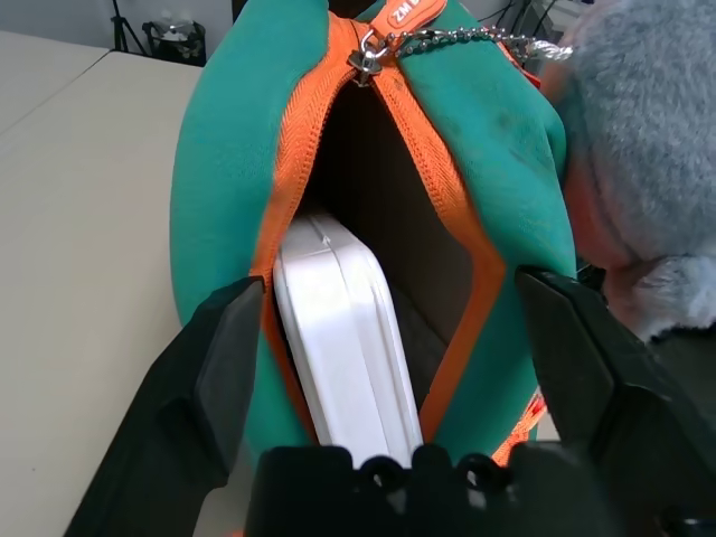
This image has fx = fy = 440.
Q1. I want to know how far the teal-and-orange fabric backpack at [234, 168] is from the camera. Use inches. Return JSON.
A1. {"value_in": 4.8}

